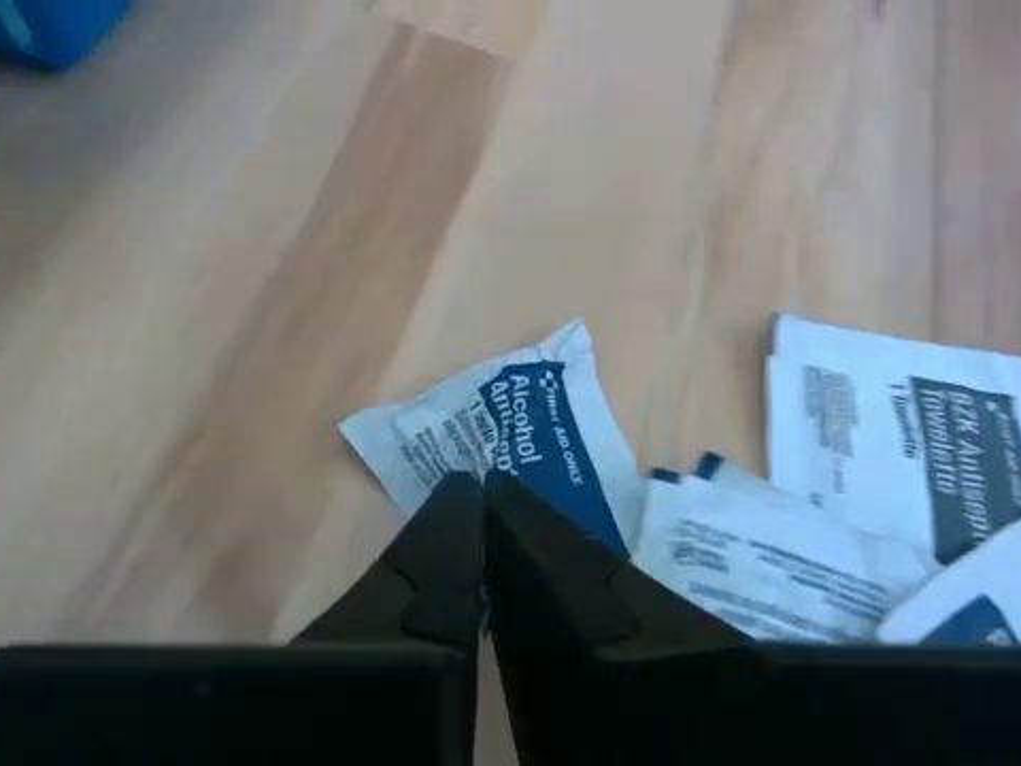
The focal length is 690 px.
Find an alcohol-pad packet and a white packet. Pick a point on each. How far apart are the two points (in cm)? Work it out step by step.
Alcohol-pad packet: pixel (766, 562), depth ≈ 10.9 cm
White packet: pixel (515, 415), depth ≈ 11.8 cm
Difference across the image ≈ 4.5 cm
Depth difference = 11.8 - 10.9 = 0.9 cm
Distance = √(difference across the image² + depth difference²) = √(4.5² + 0.9²) = 4.6 cm
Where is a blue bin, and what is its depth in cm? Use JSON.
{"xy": [43, 32], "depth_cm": 13.0}
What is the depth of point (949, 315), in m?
0.14
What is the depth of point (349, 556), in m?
0.11
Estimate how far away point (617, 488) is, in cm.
11.4
